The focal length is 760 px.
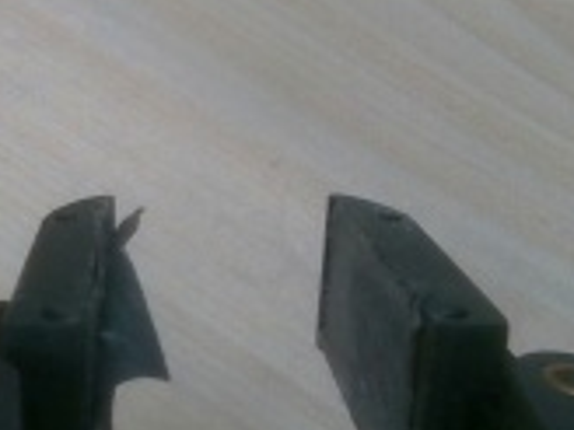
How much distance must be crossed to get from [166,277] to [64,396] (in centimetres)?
8.3

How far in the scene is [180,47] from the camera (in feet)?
0.559

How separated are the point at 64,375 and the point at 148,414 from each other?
0.257 feet

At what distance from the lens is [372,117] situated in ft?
0.551

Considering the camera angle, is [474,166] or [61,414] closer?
[61,414]

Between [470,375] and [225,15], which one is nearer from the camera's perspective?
[470,375]

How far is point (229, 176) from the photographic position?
16.1 centimetres

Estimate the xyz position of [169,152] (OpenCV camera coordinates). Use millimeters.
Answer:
(-26, -14, 162)

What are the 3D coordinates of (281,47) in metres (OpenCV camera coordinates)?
(-0.002, -0.038, 0.172)

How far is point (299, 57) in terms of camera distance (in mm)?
171

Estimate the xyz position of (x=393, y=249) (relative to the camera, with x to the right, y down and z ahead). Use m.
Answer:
(0.012, 0.004, 0.090)

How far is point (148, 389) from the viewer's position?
0.146m

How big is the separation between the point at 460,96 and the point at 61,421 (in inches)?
4.90

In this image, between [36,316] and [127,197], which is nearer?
[36,316]

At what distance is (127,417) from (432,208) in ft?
0.243

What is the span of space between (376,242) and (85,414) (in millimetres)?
39

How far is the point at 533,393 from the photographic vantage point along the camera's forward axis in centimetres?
7.3

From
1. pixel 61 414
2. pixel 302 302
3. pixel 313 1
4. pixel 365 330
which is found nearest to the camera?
pixel 61 414

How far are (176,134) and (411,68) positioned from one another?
5.3 cm

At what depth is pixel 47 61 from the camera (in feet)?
0.548

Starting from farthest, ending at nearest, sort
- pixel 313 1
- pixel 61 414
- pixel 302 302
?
pixel 313 1, pixel 302 302, pixel 61 414

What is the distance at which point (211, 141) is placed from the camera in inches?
6.43

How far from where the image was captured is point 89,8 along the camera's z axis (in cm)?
17.2
